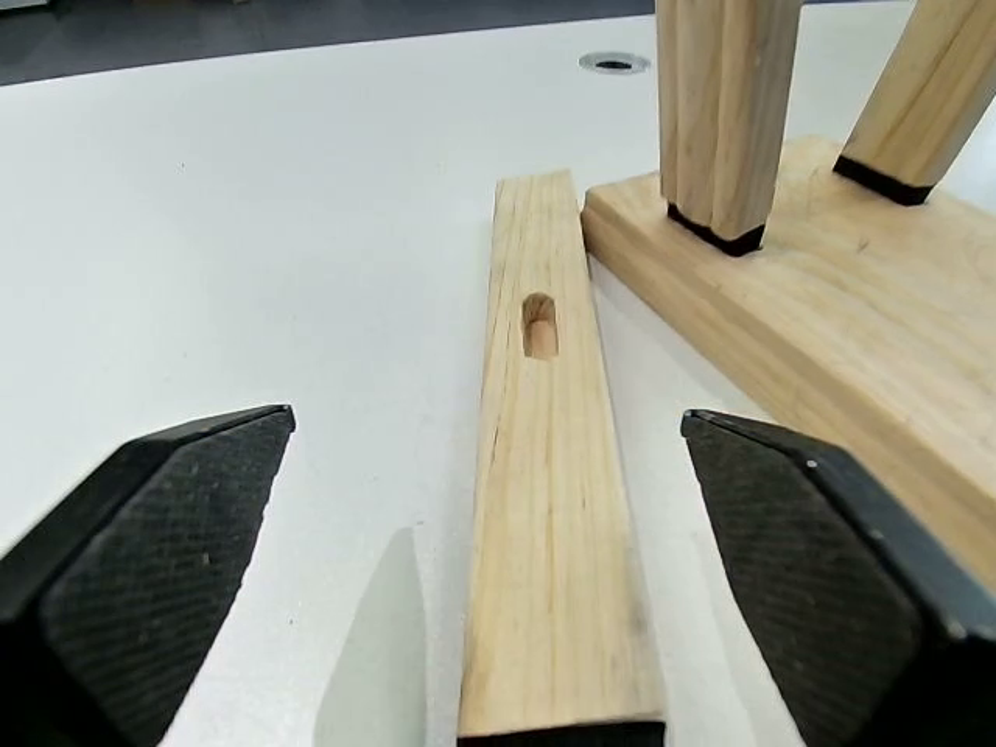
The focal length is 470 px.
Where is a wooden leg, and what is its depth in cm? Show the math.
Pixel: (936, 89)
Endpoints: (884, 70), (979, 119)
Span in the image = sqrt((979 - 884)^2 + (119 - 70)^2) = 107 px
Actual span: about 3.8 cm
Distance from the camera = focal length * actual span / span in the image = 470 * 3.8 / 107 = 16.7 cm
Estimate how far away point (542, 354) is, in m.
0.15
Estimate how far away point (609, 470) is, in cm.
11.3
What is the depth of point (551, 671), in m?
0.08
